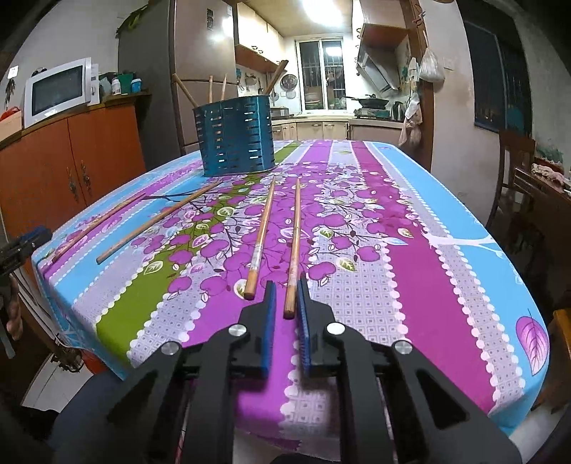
<question>Tell me if the surface at 249,62 is farther away than the surface at 181,70.</question>
<answer>yes</answer>
<question>Compare the depth of the surface at 449,185 and the surface at 442,231. Which is farther?</question>
<answer>surface at 449,185</answer>
<question>Is the surface at 382,119 out past 50 in from the camera?</question>
<answer>yes</answer>
<question>For the surface at 207,329 and the surface at 409,76, which is farther from the camera?</question>
<answer>surface at 409,76</answer>
